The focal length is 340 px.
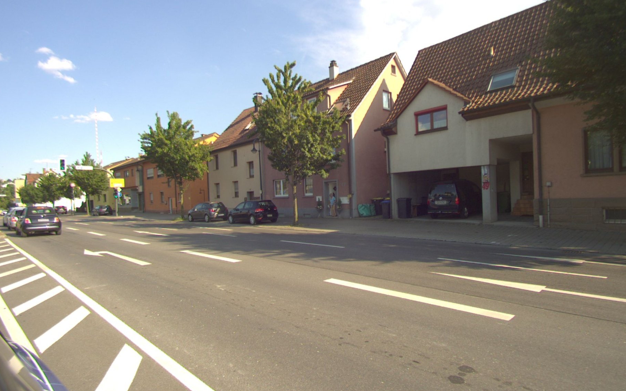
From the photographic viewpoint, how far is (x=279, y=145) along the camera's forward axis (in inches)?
730

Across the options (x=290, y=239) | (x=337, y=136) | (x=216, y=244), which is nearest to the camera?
(x=216, y=244)

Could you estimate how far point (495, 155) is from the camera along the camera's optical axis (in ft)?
49.0

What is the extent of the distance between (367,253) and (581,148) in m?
9.07

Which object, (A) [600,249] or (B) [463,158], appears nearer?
(A) [600,249]

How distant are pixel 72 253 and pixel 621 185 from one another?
17.9 m

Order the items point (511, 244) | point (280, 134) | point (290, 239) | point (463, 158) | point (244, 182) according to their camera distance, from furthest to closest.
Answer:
point (244, 182)
point (280, 134)
point (463, 158)
point (290, 239)
point (511, 244)

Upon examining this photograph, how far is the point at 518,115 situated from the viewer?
44.7 feet

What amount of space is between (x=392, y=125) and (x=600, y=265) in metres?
11.6

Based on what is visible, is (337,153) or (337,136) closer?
(337,153)

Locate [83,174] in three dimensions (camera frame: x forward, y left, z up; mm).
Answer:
(48762, 32575, 2915)

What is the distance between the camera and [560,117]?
12.6m

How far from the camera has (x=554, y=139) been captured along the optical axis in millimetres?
12805

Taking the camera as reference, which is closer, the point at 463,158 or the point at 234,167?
the point at 463,158

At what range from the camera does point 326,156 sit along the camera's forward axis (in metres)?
18.5

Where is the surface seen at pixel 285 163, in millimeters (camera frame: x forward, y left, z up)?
(18968, 1493, 1725)

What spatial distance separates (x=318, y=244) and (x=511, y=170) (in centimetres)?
1145

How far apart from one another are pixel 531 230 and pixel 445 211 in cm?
407

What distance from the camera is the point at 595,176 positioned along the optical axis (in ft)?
39.3

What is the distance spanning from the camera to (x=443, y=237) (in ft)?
40.3

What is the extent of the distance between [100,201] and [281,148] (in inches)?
2138

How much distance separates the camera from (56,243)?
563 inches

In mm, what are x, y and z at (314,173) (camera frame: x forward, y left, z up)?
(18579, -76, 1154)
